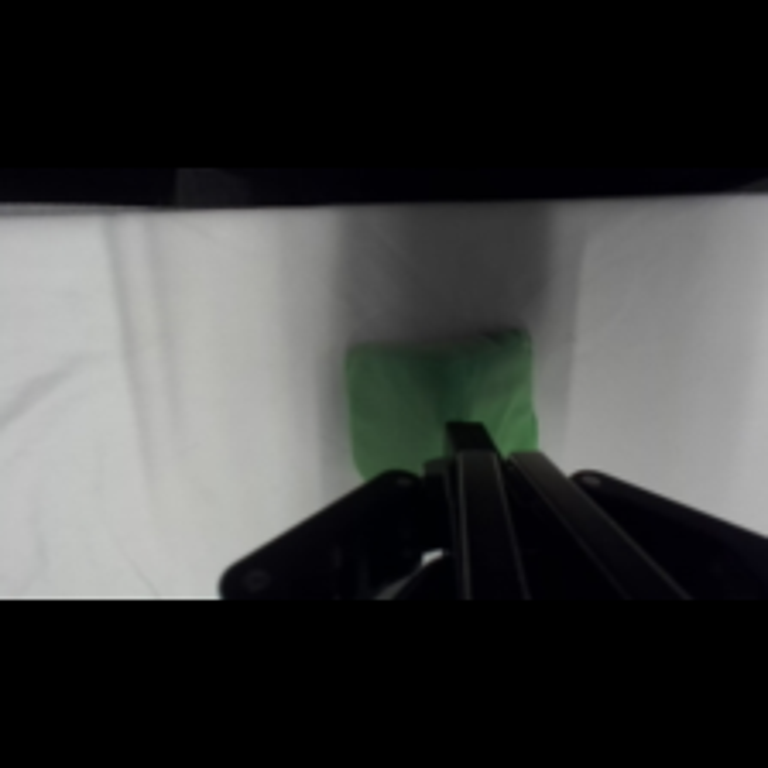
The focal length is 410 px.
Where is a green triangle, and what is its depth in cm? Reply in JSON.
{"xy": [430, 399], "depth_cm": 19.3}
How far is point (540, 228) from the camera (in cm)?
20.7
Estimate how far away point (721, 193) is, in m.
0.204
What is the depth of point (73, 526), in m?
0.244
